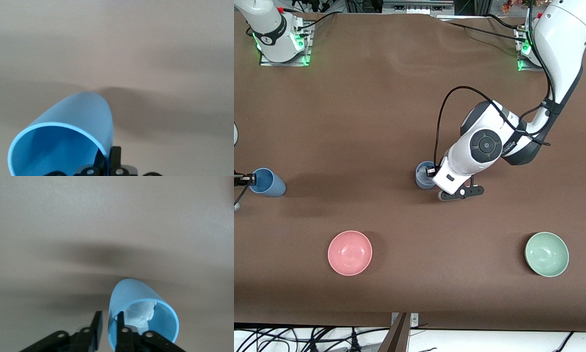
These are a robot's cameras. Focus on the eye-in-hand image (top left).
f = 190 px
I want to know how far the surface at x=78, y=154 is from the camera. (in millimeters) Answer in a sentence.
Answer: In this image, the depth of the surface at x=78, y=154 is roughly 211 mm.
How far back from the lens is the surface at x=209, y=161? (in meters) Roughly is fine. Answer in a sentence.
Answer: The surface at x=209, y=161 has a depth from the camera of 0.28 m.
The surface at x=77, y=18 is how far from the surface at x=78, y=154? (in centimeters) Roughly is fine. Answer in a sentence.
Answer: As the crow flies, the surface at x=78, y=154 to the surface at x=77, y=18 is 16 cm.
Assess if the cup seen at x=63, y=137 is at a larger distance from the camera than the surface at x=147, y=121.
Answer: no
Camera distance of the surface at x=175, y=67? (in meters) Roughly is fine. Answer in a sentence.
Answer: From the viewpoint of this photo, the surface at x=175, y=67 is 0.24 m away.
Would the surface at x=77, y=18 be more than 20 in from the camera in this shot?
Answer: no
